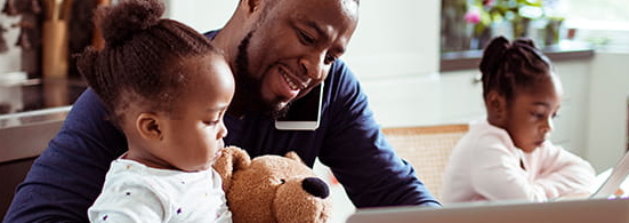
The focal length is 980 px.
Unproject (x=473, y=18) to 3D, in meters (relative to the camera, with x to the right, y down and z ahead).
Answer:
(0.67, -0.39, 4.15)

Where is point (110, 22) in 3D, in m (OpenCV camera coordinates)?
(-0.27, -0.12, 1.31)

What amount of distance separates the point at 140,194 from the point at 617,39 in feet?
13.3

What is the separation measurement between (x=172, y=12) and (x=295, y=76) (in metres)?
1.29

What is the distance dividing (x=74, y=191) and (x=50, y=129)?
28.4 inches

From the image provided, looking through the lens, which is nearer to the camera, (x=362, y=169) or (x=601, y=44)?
(x=362, y=169)

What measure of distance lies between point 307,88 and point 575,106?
10.9 feet

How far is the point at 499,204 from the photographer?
0.94 metres

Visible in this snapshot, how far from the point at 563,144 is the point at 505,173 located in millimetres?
2726

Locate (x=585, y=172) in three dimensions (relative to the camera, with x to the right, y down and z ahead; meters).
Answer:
(0.61, 0.14, 2.20)

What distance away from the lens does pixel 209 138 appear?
127 cm

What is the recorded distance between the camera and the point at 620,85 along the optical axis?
15.3ft

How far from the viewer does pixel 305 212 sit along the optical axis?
4.35 ft

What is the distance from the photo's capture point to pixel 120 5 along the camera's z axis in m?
1.31

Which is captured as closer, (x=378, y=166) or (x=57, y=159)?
(x=57, y=159)

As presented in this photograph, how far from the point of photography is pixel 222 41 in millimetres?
1640

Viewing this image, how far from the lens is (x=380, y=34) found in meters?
3.44

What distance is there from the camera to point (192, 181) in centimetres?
129

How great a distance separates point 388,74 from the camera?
3.49 m

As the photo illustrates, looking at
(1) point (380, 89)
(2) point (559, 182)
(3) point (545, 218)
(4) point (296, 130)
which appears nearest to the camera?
(3) point (545, 218)

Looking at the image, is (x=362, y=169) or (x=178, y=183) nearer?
(x=178, y=183)

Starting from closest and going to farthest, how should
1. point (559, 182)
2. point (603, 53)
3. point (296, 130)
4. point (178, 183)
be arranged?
point (178, 183) < point (296, 130) < point (559, 182) < point (603, 53)

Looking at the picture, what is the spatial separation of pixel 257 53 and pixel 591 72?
3.46 metres
